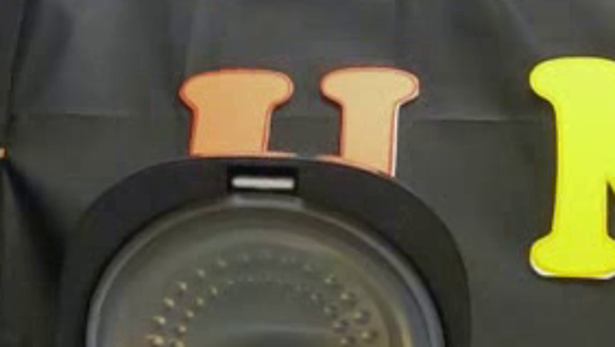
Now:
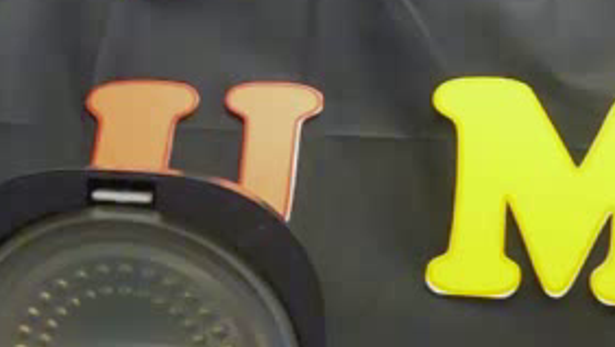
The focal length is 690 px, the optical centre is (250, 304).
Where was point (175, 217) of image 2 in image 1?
[317, 202]
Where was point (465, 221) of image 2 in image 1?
[568, 202]
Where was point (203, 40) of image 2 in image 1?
[294, 28]
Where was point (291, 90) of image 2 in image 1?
[386, 75]
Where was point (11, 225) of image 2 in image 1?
[146, 216]
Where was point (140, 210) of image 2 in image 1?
[281, 196]
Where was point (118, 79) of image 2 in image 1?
[211, 69]
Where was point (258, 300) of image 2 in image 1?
[401, 284]
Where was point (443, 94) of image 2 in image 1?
[539, 76]
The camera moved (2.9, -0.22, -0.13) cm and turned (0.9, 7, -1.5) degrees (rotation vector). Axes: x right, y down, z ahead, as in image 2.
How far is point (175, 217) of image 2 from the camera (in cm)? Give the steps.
Same point in image 1: (317, 202)
Lens distortion: too large to triangulate
Estimated depth ≈ 32.3 cm
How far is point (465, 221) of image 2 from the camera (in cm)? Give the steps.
Same point in image 1: (568, 202)
Lens distortion: too large to triangulate
Estimated depth ≈ 78.3 cm
